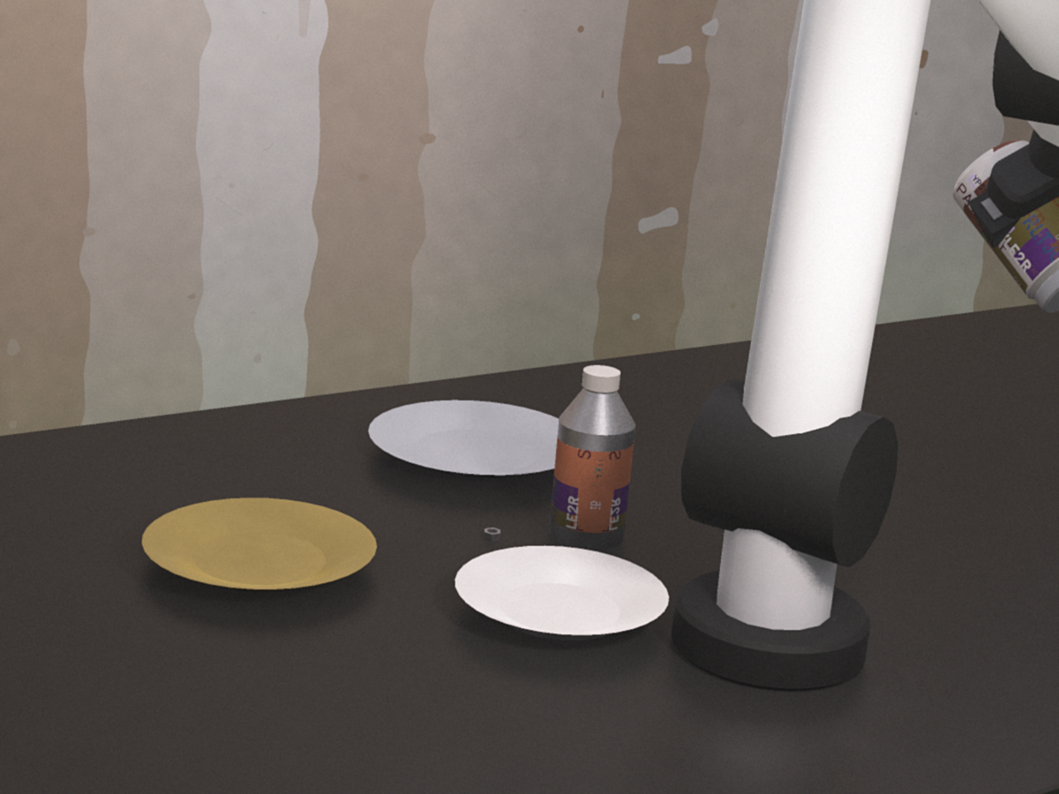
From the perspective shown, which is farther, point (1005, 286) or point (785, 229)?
point (1005, 286)

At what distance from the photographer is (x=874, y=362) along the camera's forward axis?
7.153 feet

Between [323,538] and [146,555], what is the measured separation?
0.138 meters

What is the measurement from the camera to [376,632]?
143.5cm

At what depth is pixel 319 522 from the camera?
159.0 cm

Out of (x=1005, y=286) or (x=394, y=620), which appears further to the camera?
(x=1005, y=286)

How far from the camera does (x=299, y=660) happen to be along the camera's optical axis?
138.4cm

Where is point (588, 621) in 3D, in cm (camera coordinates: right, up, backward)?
(4.4, -16.7, -147.2)

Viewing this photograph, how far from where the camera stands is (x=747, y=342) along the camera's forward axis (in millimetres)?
2213

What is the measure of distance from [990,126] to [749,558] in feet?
4.210

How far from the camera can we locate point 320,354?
207.0cm

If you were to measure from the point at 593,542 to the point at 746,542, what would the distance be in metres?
0.232

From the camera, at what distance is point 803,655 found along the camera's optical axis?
1385 mm

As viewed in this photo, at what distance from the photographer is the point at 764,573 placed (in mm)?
1400

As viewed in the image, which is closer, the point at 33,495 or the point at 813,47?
the point at 813,47

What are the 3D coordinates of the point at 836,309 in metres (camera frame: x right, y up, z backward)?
(0.208, 0.060, -1.346)

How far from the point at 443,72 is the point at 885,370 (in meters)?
0.575
